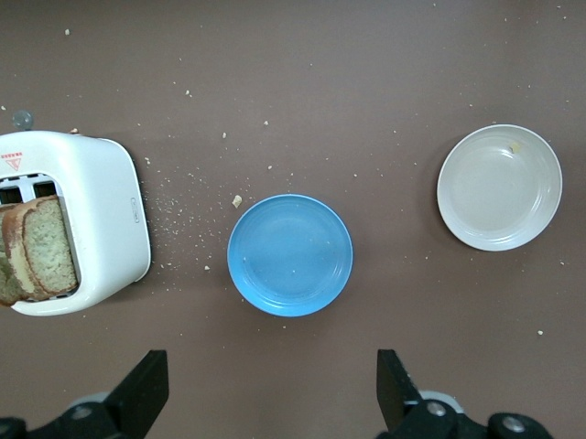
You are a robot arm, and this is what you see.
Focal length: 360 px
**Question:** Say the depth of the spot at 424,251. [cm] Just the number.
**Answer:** 58.6

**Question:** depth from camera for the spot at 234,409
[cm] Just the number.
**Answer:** 62.0

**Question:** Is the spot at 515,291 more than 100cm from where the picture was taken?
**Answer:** No

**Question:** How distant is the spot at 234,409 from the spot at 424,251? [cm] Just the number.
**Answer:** 42.7

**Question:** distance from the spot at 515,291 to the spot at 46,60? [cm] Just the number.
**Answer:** 84.1

